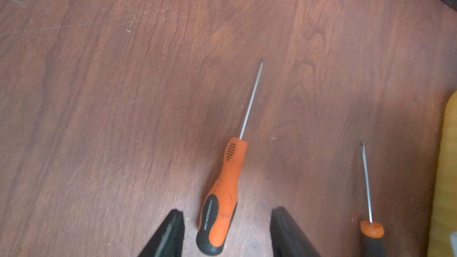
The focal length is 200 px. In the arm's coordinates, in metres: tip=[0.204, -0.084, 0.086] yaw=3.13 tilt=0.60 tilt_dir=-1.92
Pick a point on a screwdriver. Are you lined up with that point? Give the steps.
Screwdriver: pixel (220, 203)
Going straight down, the gripper lands at: (209, 172)
Offset right in the picture ≈ 0.005 m
Offset up in the picture ≈ -0.016 m
Picture right, in the arm's axes = (cos(yaw), sin(yaw)) = (cos(3.13), sin(3.13)) = (-1.000, 0.012)
Picture up, in the arm's axes = (-sin(yaw), cos(yaw)) = (-0.012, -1.000)
Move = offset right · picture right + offset up · picture up = 0.005 · (-1.000, 0.012) + (-0.016) · (-0.012, -1.000) = (-0.005, 0.016) m
New position = tip + move = (0.204, -0.084) + (-0.005, 0.016) = (0.199, -0.068) m
Distance to move = √((-0.005)² + 0.016²) = 0.017 m
Lined up (within 0.02 m)? 0.017 < 0.02, so yes
